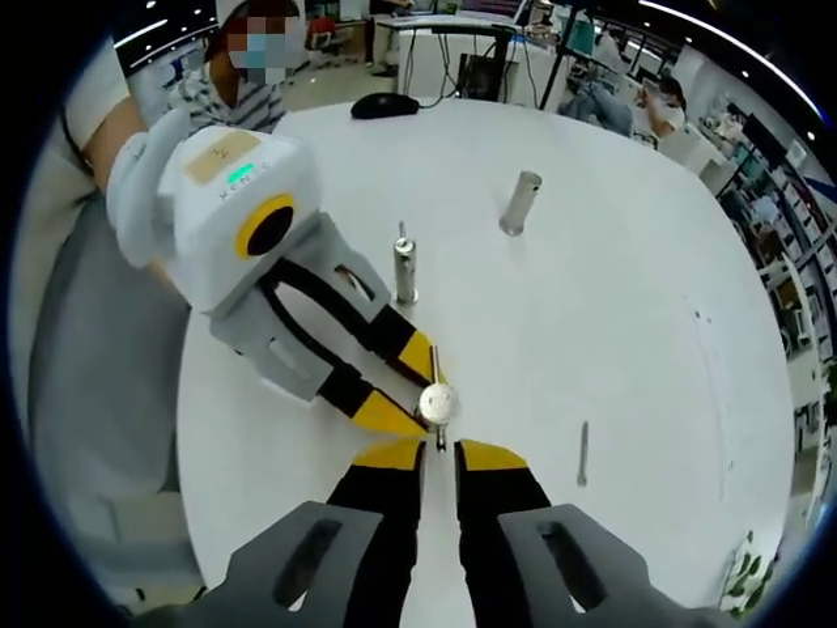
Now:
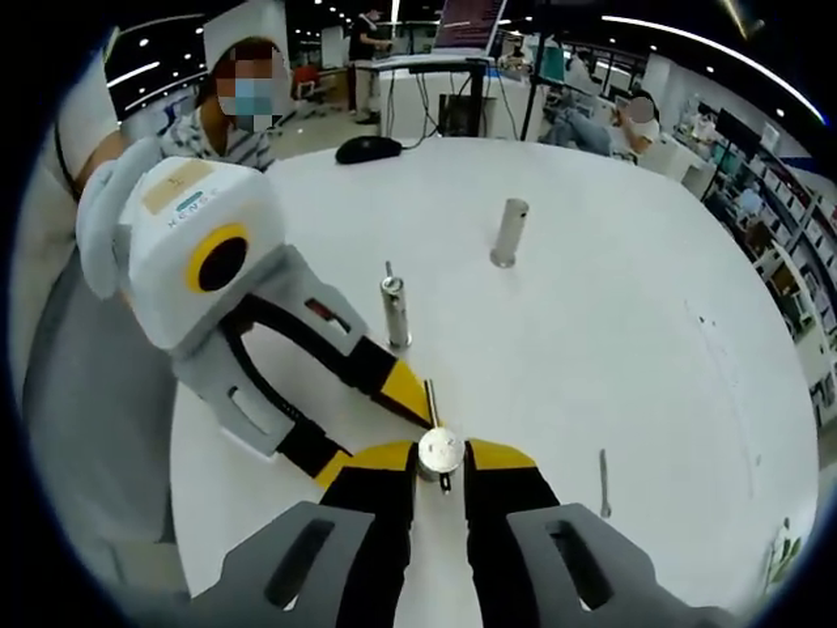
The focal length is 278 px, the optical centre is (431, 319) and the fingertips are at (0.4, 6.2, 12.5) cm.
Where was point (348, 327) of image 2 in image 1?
[372, 295]
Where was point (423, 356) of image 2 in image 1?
[428, 315]
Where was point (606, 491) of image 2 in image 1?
[584, 462]
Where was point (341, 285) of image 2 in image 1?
[366, 252]
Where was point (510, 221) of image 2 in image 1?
[522, 193]
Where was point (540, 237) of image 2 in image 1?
[551, 211]
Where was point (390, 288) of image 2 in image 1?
[403, 249]
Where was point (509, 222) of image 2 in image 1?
[521, 194]
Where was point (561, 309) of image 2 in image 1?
[563, 284]
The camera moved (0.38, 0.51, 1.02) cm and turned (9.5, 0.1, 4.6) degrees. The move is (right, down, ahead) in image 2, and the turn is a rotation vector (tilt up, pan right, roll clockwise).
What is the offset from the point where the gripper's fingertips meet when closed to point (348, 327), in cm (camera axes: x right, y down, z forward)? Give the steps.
In image 1: (372, 295)
Lens distortion: too large to triangulate
Depth: about 13.4 cm
Right of the camera = (x - centre x) * depth / focal length = (348 - 431) * 13.4 / 278 = -4.0 cm
Down from the camera = (y - centre y) * depth / focal length = (327 - 319) * 13.4 / 278 = 0.4 cm
Offset = (right, down, depth) - fingertips = (-4.0, 0.4, 13.4) - (0.4, 6.2, 12.5) = (-4.4, -5.8, 0.9) cm
Between the fingers? no
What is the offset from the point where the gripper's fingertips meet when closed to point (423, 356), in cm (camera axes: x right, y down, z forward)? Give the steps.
In image 1: (428, 315)
Lens distortion: small
Corrected for the turn = (428, 315) rotated by (-9.5, -0.1, -4.6) degrees = (429, 362)
Parallax in x = 429 - 423 = 6 px, too small to triangulate
Depth: about 19.6 cm
Right of the camera = (x - centre x) * depth / focal length = (423 - 431) * 19.6 / 278 = -0.6 cm
Down from the camera = (y - centre y) * depth / focal length = (356 - 319) * 19.6 / 278 = 2.6 cm
Offset = (right, down, depth) - fingertips = (-0.6, 2.6, 19.6) - (0.4, 6.2, 12.5) = (-1.0, -3.6, 7.1) cm
Between the fingers? no
